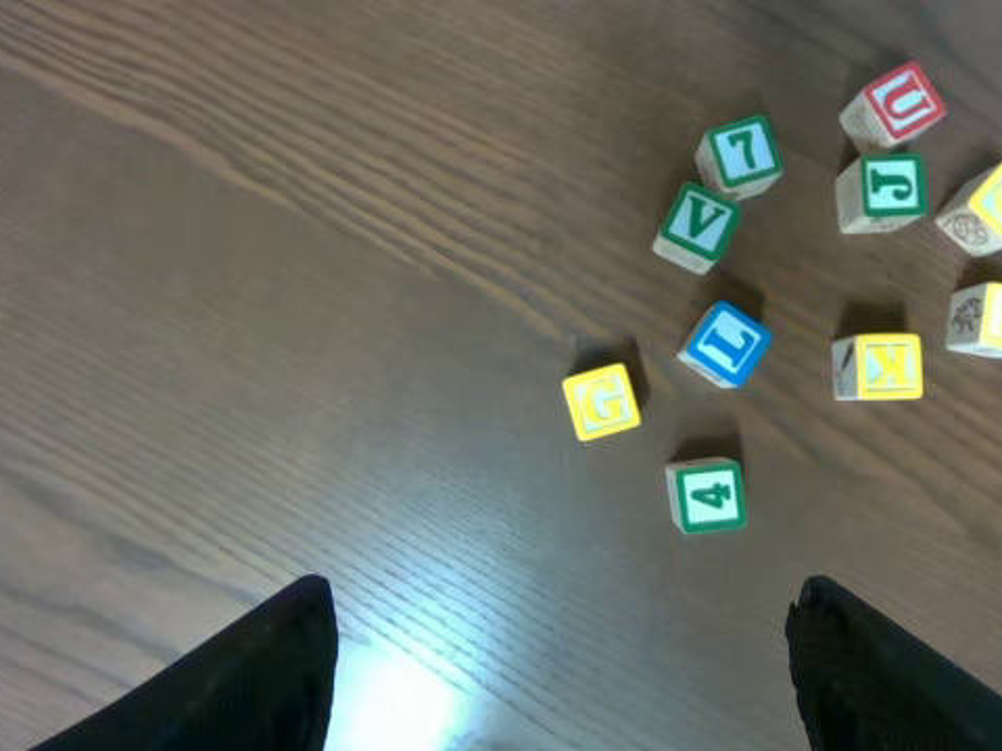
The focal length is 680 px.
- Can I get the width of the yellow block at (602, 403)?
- 1.2 inches
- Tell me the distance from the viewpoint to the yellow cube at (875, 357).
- 12.4 inches
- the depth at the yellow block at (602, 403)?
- 12.4 inches
